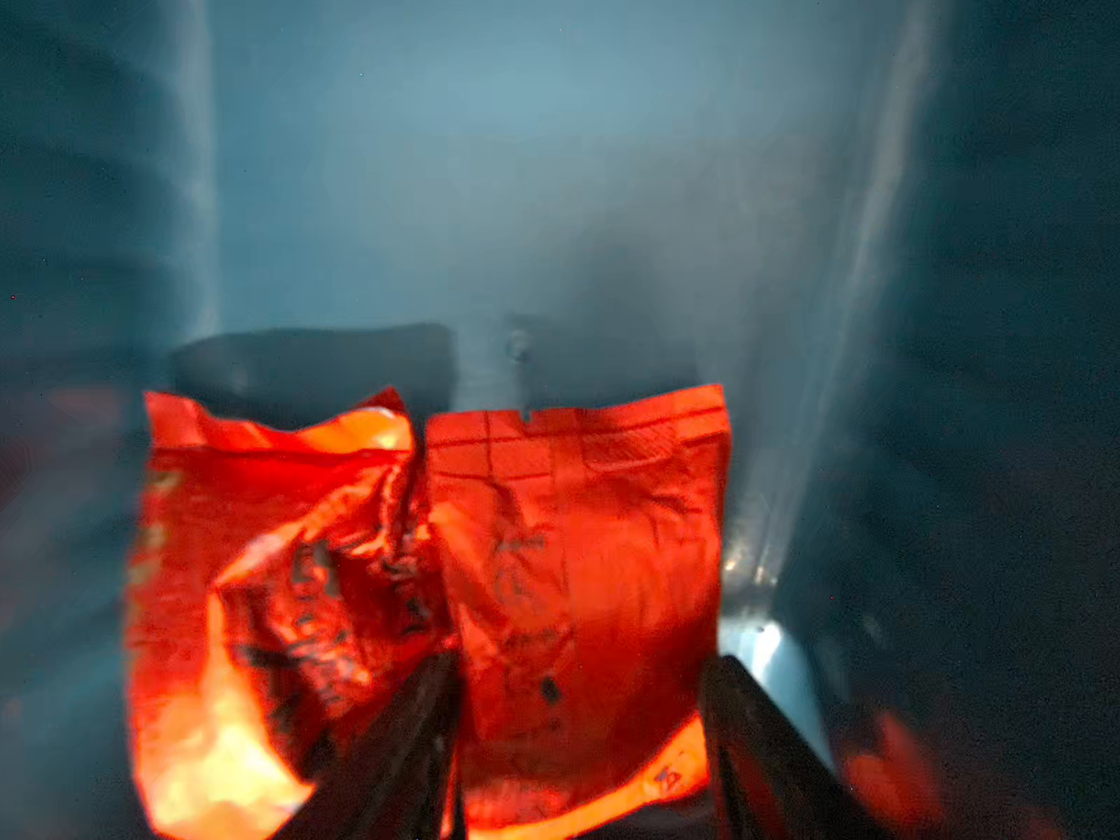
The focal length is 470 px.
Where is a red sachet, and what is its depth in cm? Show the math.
Location: (574, 500)
Edges: (458, 632), (718, 603)
Span in pixels = √((718 − 458)² + (632 − 603)²) = 262 px
Actual span ≈ 4.8 cm
Depth = focal length × actual span / span in pixels = 470 × 4.8 / 262 = 8.6 cm
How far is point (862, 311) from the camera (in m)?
0.090
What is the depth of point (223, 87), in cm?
9.3
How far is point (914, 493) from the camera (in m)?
0.082
